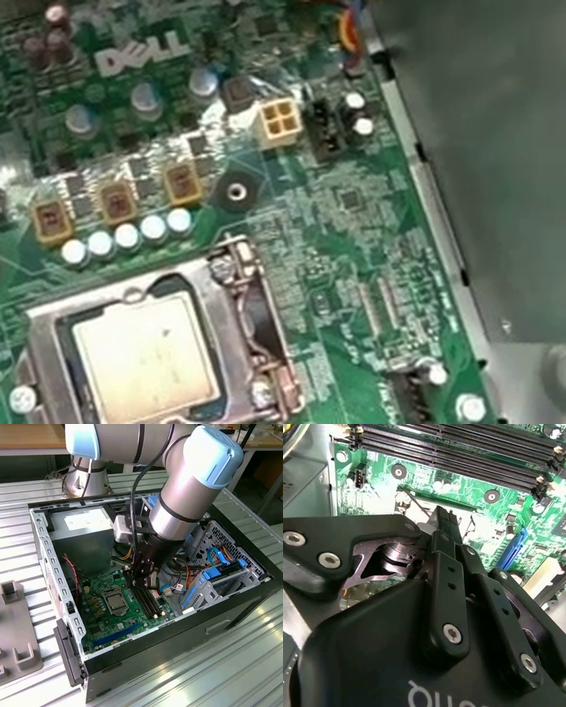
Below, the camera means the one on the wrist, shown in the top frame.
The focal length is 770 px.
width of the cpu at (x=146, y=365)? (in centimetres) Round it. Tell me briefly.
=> I'd put it at 3 cm.
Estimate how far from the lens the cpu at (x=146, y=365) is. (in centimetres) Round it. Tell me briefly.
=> Close to 20 cm.
